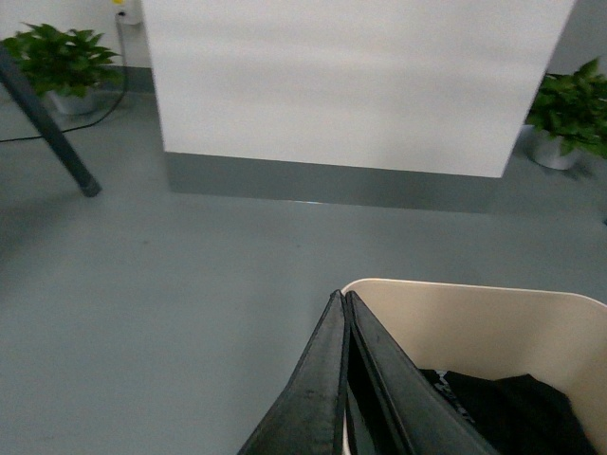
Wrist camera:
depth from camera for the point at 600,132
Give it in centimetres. Around 124.8 cm
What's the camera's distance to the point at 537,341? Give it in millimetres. Around 541 mm
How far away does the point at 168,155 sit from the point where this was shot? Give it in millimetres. Around 975 mm
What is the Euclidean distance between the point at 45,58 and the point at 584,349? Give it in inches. Around 65.5 in
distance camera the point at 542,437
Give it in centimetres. Around 50.4 cm
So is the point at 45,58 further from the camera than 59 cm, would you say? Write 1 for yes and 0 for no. 1
